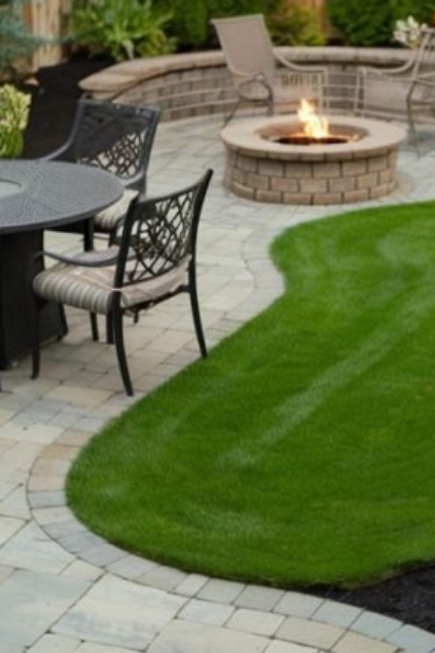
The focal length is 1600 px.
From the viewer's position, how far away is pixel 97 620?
6.04m

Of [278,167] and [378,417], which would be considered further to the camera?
[278,167]

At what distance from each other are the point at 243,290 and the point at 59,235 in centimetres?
167

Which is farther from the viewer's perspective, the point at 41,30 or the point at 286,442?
the point at 41,30

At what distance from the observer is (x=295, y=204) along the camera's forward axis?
12.3m

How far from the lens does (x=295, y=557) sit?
642cm

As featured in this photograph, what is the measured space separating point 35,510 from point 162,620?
116cm

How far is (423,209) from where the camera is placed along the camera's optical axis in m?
12.0

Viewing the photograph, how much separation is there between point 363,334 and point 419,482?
7.24 ft

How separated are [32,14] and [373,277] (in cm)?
706

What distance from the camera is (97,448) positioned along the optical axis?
299 inches

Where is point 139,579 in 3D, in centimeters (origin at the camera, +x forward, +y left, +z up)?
(636, 30, -99)

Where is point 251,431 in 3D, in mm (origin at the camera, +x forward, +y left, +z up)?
(7773, -165, -505)

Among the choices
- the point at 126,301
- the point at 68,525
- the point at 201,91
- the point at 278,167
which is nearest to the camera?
the point at 68,525

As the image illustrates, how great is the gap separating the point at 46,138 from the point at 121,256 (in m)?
5.73

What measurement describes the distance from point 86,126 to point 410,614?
5.15 metres

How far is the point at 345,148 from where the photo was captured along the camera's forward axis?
12.2m

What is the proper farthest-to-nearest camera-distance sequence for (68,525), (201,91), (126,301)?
(201,91)
(126,301)
(68,525)

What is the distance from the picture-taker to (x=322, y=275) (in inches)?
408

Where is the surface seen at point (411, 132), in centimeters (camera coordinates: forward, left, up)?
(1487, -182, 182)

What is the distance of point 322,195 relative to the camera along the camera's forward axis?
12284mm

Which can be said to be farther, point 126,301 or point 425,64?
point 425,64

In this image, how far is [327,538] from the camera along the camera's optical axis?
659 centimetres
